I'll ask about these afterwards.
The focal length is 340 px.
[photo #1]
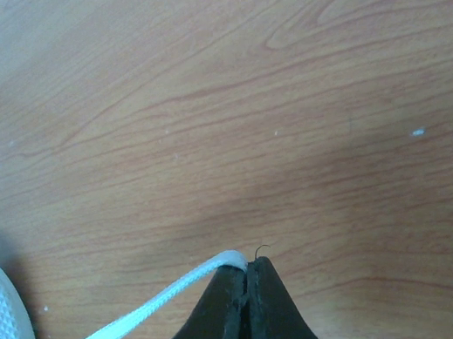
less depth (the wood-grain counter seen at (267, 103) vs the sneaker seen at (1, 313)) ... The wood-grain counter
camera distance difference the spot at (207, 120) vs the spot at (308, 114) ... 3.1 centimeters
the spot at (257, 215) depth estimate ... 15.2 centimeters
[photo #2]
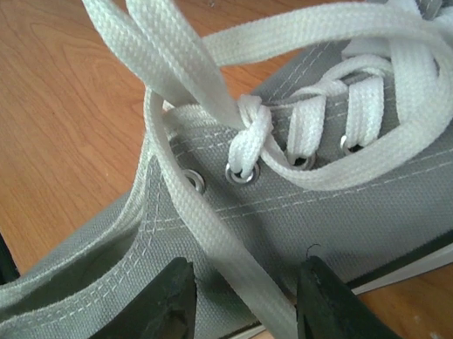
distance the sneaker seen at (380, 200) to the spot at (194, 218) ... 5.1 centimeters
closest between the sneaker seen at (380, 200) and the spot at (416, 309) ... The sneaker seen at (380, 200)
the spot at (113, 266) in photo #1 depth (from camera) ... 19.7 centimeters
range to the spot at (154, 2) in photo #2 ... 6.3 centimeters
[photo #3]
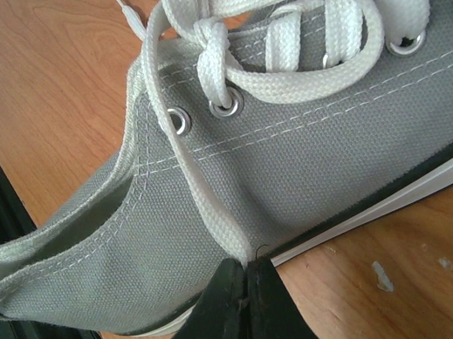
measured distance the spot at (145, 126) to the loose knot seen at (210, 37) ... 3.3 centimeters
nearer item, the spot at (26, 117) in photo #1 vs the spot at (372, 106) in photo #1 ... The spot at (372, 106) in photo #1
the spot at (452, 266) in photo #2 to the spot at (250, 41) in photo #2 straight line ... 10.2 centimeters
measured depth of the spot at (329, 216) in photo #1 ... 13.4 centimeters
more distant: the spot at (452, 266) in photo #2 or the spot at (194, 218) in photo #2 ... The spot at (452, 266) in photo #2
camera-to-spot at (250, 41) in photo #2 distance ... 7.4 centimeters
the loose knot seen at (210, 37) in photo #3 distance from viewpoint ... 8.4 centimeters
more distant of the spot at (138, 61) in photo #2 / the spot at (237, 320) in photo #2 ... The spot at (237, 320) in photo #2
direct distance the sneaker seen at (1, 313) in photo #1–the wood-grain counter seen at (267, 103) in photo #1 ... 20.4 centimeters
